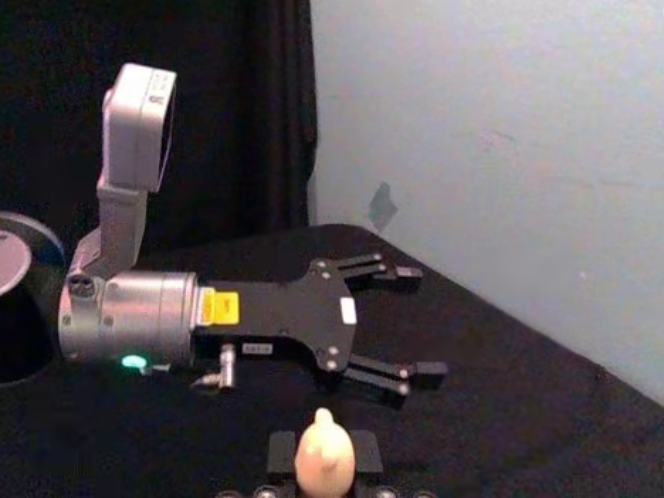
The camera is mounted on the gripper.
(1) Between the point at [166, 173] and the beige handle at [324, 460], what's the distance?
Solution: The direct distance between the point at [166, 173] and the beige handle at [324, 460] works out to 80.9 cm.
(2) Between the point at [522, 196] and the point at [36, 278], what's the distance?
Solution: The direct distance between the point at [522, 196] and the point at [36, 278] works out to 45.4 cm.
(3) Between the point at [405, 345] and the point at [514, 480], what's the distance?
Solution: The direct distance between the point at [405, 345] and the point at [514, 480] works out to 18.5 cm.
